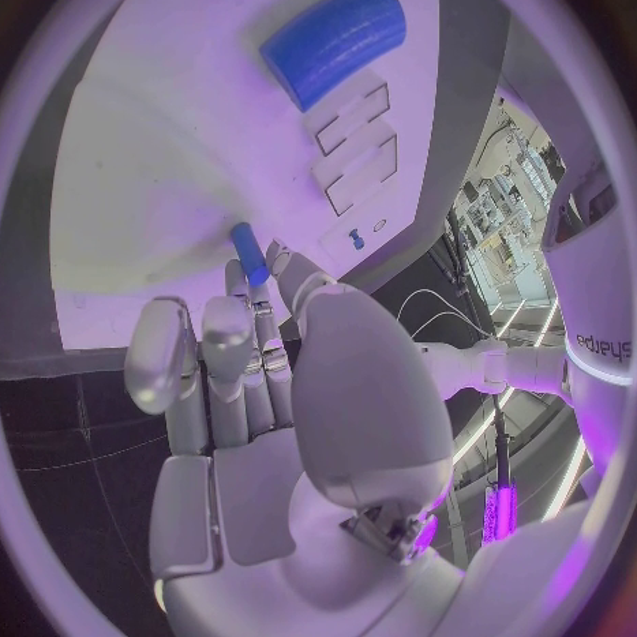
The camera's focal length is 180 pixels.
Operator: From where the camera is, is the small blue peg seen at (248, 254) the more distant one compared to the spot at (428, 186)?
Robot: No
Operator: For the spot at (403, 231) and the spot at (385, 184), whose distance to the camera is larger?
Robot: The spot at (403, 231)
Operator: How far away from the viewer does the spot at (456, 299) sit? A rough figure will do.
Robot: About 65 cm
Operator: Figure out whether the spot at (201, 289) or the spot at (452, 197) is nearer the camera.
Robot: The spot at (201, 289)
